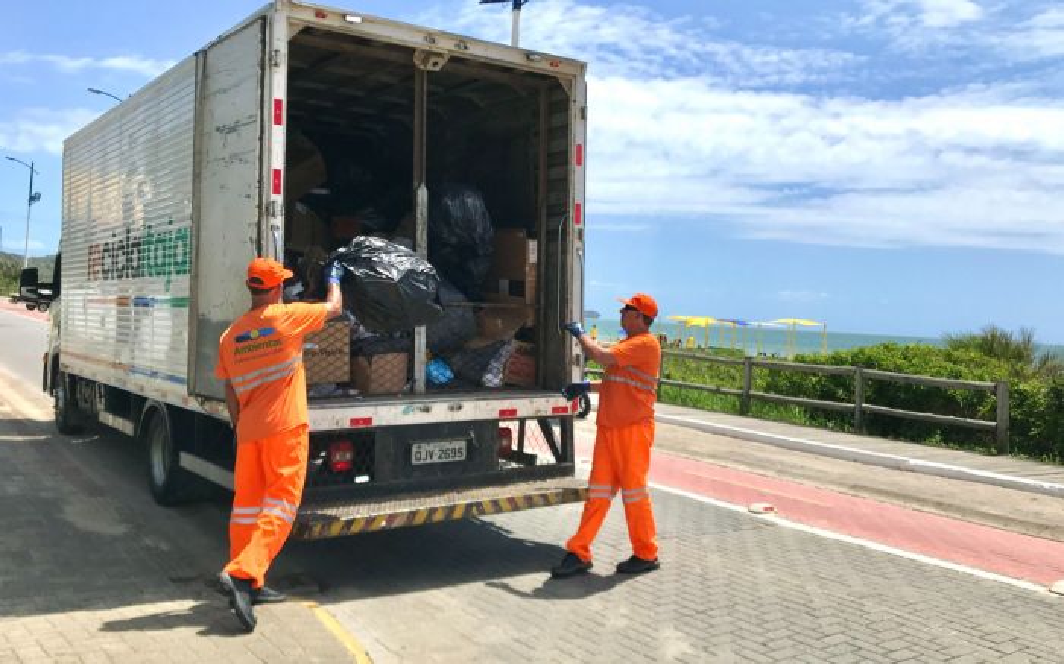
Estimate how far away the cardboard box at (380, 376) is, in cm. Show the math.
Opposite edges: (350, 373), (409, 373)
Physical size: about 37.9 cm
Size in pixels = 409 - 350 = 59 px
Focal length: about 980 px
Depth = focal length * physical size / size in pixels = 980 * 37.9 / 59 = 629.5 cm
